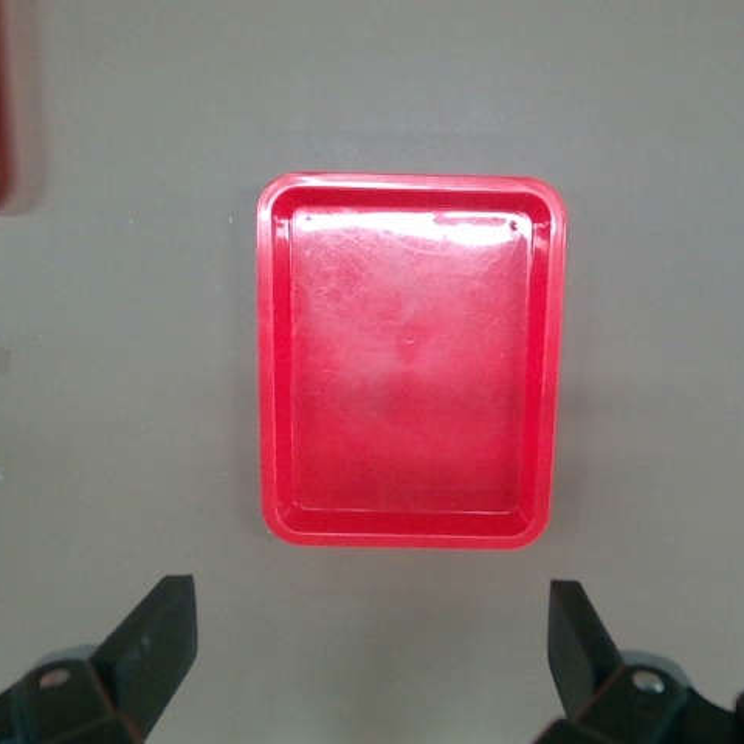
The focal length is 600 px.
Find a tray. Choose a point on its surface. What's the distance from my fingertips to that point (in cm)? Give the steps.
Where the fingertips would meet: pixel (378, 592), depth ≈ 16.4 cm
Tray: pixel (411, 287), depth ≈ 54.9 cm
Ahead = object depth − fingertip depth = 54.9 − 16.4 = 38.5 cm
Right of the fingertips ≈ 0.5 cm
Down from the fingertips ≈ -13.9 cm
Distance = √(ahead² + right² + down²) = √(38.5² + 0.5² + (-13.9)²) = 40.9 cm
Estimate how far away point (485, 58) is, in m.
0.521
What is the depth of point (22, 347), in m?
0.559
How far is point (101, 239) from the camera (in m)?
0.544
